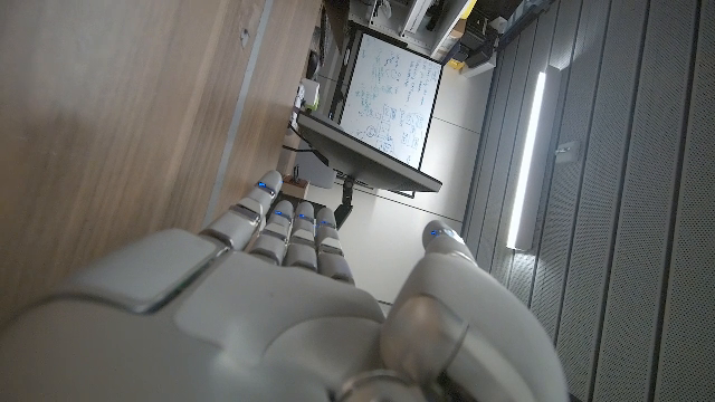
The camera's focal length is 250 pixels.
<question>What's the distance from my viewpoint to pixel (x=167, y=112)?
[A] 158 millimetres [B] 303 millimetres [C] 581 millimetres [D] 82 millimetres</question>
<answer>A</answer>
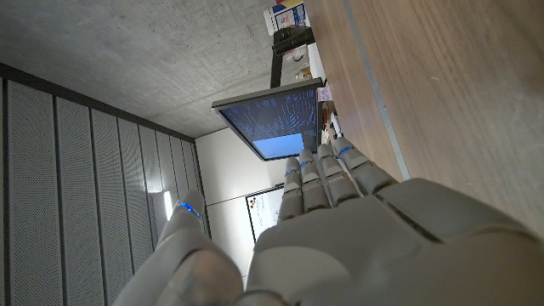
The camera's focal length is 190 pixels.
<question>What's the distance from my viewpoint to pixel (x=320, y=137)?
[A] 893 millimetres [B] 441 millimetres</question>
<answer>A</answer>
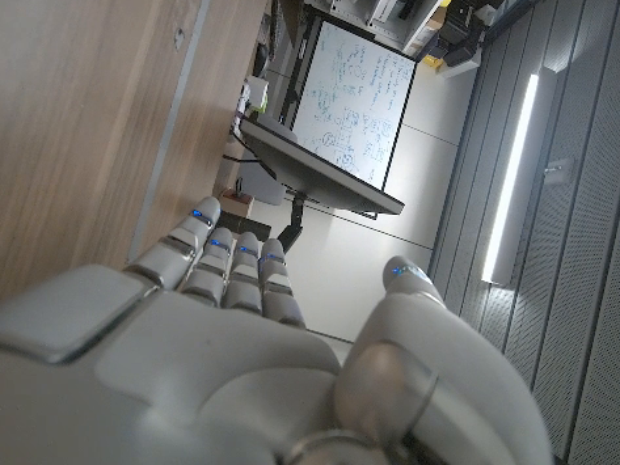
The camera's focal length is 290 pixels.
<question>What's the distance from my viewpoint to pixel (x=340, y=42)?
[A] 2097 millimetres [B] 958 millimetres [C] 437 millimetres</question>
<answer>A</answer>
